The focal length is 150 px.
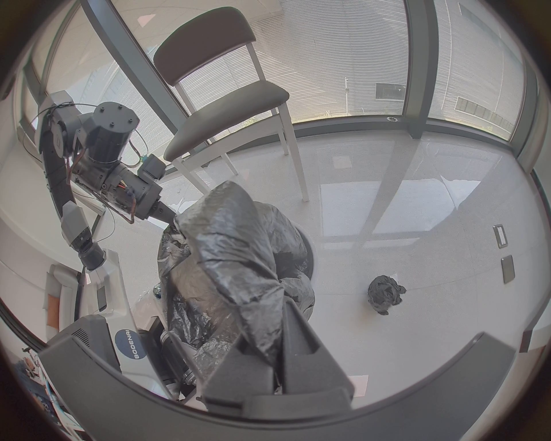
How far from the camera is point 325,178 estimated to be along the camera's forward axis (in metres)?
0.67

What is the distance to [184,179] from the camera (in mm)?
1095

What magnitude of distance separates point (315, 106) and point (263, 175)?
1.784ft

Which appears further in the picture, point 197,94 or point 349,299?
point 197,94

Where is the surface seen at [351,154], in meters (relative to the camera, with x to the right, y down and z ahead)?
(0.405, -0.354, 0.691)

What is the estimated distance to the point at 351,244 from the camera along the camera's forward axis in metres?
0.50

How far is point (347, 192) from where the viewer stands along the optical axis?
1.958ft

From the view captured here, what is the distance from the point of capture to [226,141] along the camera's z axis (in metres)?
0.36

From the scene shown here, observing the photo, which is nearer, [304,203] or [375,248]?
[375,248]

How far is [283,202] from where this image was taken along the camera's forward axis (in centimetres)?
68.0

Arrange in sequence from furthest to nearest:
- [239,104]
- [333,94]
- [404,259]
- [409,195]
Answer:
[333,94] > [409,195] > [404,259] > [239,104]

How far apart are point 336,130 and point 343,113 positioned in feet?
0.42

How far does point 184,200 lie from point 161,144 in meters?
0.65

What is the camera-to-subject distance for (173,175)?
121.8 centimetres

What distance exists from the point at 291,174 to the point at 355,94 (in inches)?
24.66

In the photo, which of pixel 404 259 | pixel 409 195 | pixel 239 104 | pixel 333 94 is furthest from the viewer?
pixel 333 94

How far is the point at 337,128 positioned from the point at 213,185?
0.87m

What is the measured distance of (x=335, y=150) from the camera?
734mm

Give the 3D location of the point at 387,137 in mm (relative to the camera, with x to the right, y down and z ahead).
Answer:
(668, -492, 666)

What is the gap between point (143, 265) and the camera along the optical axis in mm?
805

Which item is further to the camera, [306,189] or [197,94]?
[197,94]

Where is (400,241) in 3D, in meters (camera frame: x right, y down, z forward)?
(0.457, 0.076, 0.434)

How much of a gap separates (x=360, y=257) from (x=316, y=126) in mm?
773
